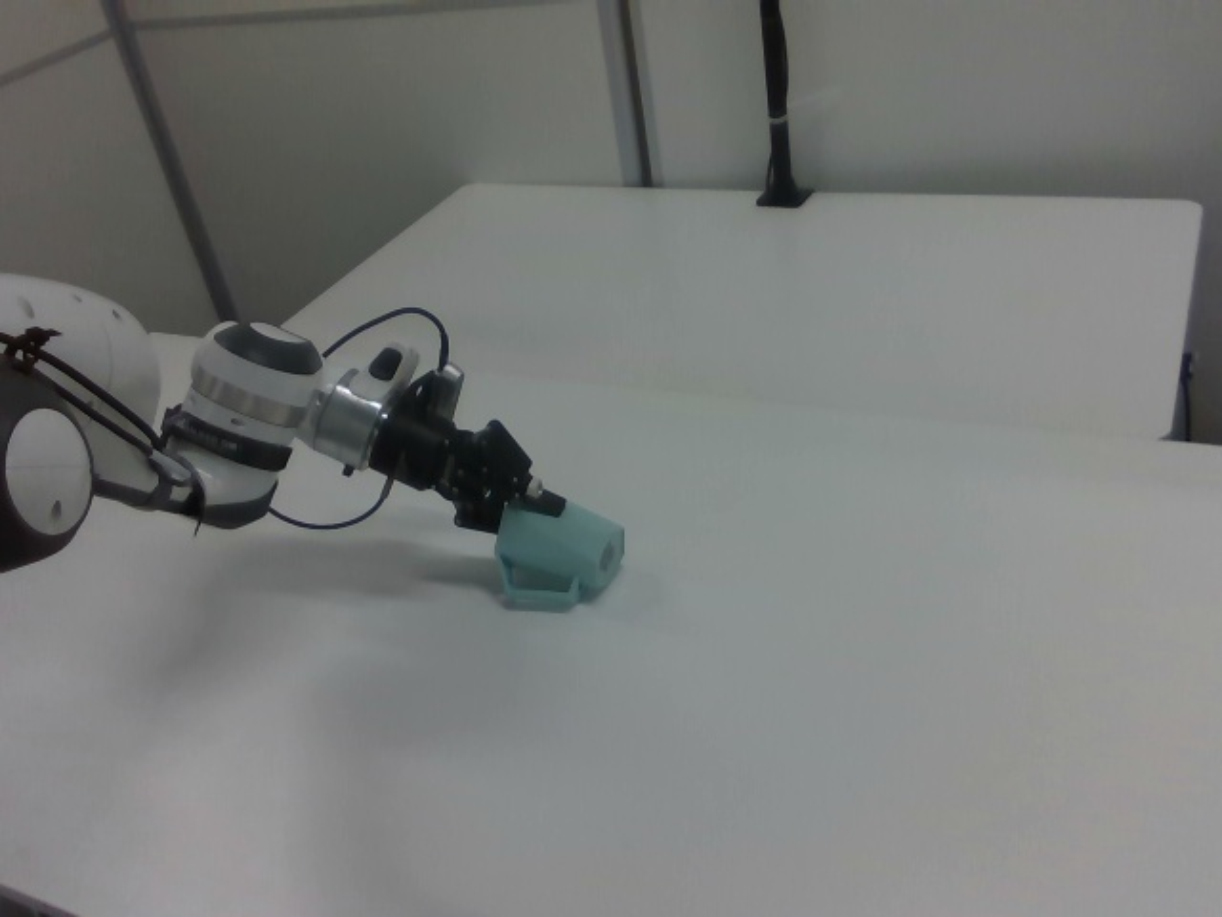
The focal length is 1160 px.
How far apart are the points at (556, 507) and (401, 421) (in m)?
0.165
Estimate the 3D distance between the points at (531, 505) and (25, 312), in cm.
50.7
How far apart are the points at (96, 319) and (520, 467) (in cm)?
42.3
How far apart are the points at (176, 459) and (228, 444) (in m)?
0.047
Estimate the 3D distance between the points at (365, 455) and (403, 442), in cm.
4.5
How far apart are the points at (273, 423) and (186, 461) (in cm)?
7.9
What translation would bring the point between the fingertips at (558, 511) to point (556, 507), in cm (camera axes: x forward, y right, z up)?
-1.1, -0.1, 0.4
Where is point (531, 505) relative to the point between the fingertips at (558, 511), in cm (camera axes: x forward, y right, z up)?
0.0, -2.5, 0.5
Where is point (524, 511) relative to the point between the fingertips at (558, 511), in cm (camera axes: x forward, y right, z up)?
-0.2, -3.3, 0.0
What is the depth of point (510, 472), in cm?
107.3
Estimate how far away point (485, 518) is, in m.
1.121
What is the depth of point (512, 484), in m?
1.085
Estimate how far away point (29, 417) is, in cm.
61.1
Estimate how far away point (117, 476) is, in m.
0.840
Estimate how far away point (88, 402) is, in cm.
74.4
